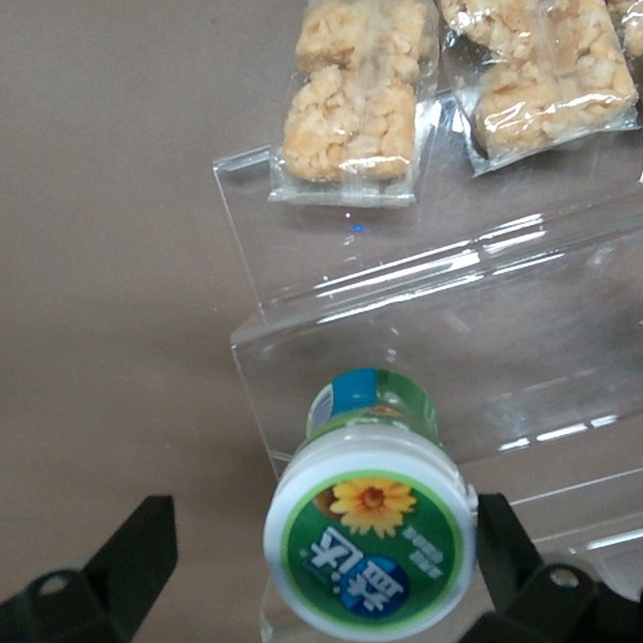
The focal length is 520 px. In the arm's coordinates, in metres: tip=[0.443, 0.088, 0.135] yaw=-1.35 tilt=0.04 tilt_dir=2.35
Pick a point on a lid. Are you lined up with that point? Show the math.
Lid: at (371, 549)
Going straight down, the gripper lands at: (331, 499)
Gap right in the picture ≈ 0.012 m
Gap up in the picture ≈ 0.000 m
Picture right, in the arm's axes = (cos(yaw), sin(yaw)) = (cos(-1.35), sin(-1.35)) = (0.219, -0.976)
Picture up, in the arm's axes = (-sin(yaw), cos(yaw)) = (0.976, 0.219)
Move = gap right * picture right + gap up * picture up = 0.012 * (0.219, -0.976) + 0.000 * (0.976, 0.219) = (0.003, -0.012) m
Goal = tip + move = (0.443, 0.088) + (0.003, -0.012) = (0.446, 0.076) m
Distance to move = sqrt(0.003^2 + (-0.012)^2) = 0.012 m
Lined up (within 0.02 m)? 0.012 < 0.02, so yes
